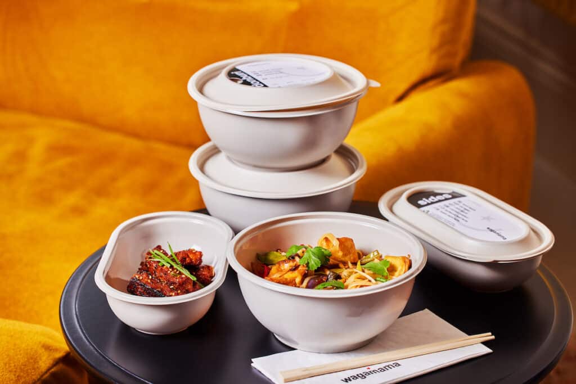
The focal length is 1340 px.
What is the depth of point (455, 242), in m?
1.357
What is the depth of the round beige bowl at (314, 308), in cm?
122.8
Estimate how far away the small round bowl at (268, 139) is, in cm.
136.2
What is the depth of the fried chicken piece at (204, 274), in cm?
132.1
